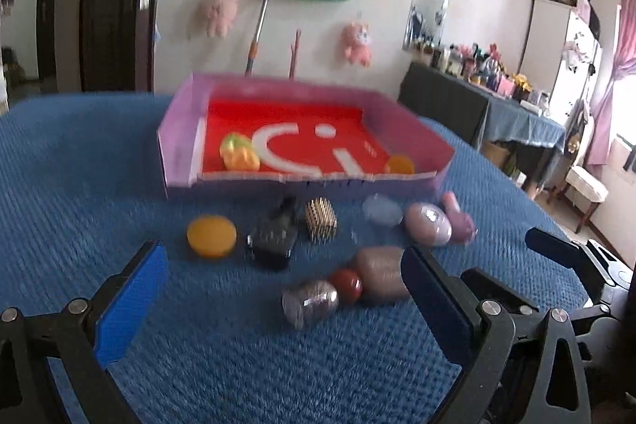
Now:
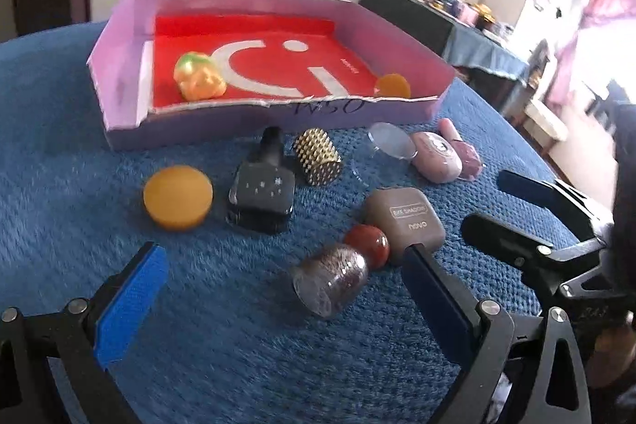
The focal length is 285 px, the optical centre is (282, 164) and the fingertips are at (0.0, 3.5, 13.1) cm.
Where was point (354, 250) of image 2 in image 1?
[331, 286]
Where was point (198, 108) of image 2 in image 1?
[234, 179]
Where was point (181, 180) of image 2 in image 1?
[215, 225]
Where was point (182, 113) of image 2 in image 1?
[222, 181]
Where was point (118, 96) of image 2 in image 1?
[175, 161]
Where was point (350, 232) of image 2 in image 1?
[333, 275]
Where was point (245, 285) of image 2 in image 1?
[248, 302]
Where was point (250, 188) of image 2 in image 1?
[263, 235]
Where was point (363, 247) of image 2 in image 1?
[338, 285]
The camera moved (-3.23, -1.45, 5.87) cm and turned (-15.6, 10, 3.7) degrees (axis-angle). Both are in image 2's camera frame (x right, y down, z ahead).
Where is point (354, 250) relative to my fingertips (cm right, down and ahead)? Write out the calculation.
Same point in image 1: (331, 286)
Lens distortion: small
Without the rotation = (331, 286) rotated by (15.6, -10, -3.7) degrees = (284, 199)
Parallax in x = 284 - 354 = -70 px
Pixels from centre = 284 - 282 = 2 px
Depth = (focal length * move right - pixels from centre * move ahead) / parallax = (285 * (-3.23) - 2 * 5.87) / (-70) = (-920.55 - 11.74) / (-70) = -932.29 / (-70) = 13.3 cm
Right of the camera ~ 3.6 cm
Down from the camera ~ 4.3 cm
From the fingertips = (right, down, depth) - fingertips = (3.6, 4.3, 13.3) - (0.0, 3.5, 13.1) = (3.6, 0.8, 0.2) cm
Would closing now pinch that exact spot? maybe
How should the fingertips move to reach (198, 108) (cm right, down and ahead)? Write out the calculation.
Same point in image 1: (234, 179)
Lens distortion: too large to triangulate
Estimated depth ~ 15.9 cm
Right of the camera ~ -4.9 cm
Down from the camera ~ -3.3 cm
From the fingertips = (right, down, depth) - fingertips = (-4.9, -3.3, 15.9) - (0.0, 3.5, 13.1) = (-4.9, -6.8, 2.8) cm
Would closing now pinch that exact spot? no
